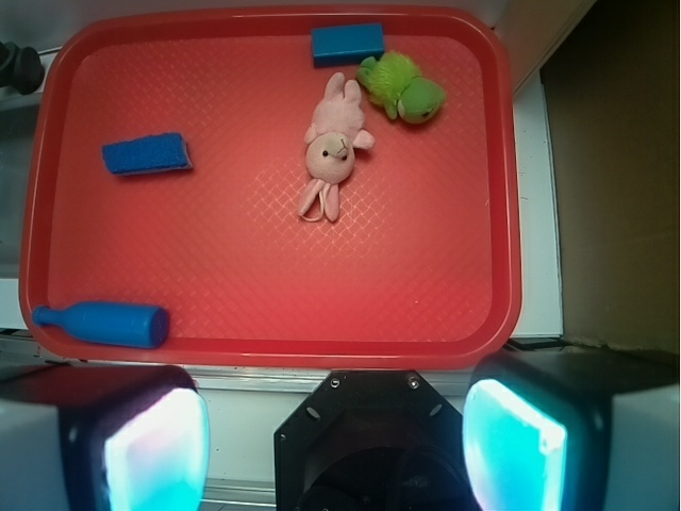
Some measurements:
Could you estimate how far the blue bottle located at 102,325 is from the camera, in millimeters? Number only.
Answer:
268
Distance of the tray located at 426,245 relative to the blue bottle located at 102,325, in millimeters? Number only.
Answer:
266
Tell me the distance from the viewpoint to point 431,160. Use millimeters. Number only.
Answer:
291
which one is more distant point 358,188 or point 638,209
Answer:
point 358,188
If I'm looking through this camera, how far away is the tray located at 426,245, in millimeters? Number only.
Answer:
285
Estimate the camera's range to point 226,227. Use millimeters. Number only.
Answer:
294
